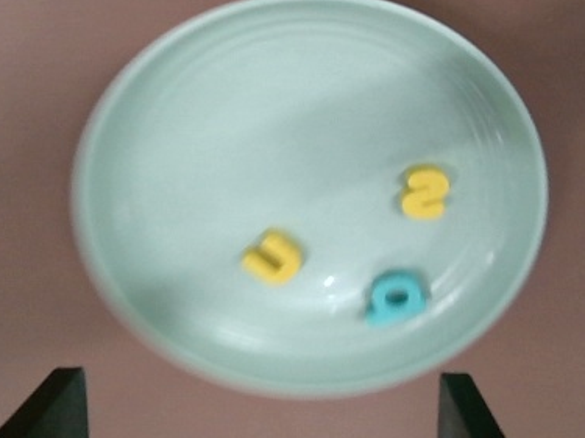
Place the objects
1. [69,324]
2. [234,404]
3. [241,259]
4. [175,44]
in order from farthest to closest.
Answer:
[234,404] → [69,324] → [241,259] → [175,44]

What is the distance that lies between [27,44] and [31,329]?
0.156 metres

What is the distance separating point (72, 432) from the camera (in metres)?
0.149

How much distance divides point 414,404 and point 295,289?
0.108 metres

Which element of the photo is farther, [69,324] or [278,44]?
[69,324]

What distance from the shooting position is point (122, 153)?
0.840 feet

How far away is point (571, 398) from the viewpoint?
34.4cm

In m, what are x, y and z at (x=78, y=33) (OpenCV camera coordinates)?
(-0.087, -0.076, 0.242)

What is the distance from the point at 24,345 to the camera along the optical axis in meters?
0.333

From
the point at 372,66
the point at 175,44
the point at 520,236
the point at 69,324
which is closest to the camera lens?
the point at 175,44

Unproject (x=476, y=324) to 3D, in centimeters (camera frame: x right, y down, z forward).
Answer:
(8.6, 4.9, 28.6)

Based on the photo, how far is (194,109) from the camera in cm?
25.3

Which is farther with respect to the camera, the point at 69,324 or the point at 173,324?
the point at 69,324

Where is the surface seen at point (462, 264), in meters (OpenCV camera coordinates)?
(0.080, 0.021, 0.286)

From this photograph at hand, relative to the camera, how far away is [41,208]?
287 millimetres

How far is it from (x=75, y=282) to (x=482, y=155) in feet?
0.679

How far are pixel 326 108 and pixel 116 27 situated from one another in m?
0.092

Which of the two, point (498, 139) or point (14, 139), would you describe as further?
point (14, 139)

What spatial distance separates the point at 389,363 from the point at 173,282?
11.4cm

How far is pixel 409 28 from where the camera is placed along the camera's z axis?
0.730 ft

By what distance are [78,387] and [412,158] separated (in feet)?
0.550

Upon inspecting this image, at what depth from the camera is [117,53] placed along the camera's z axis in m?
0.246

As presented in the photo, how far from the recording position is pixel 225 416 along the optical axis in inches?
14.12
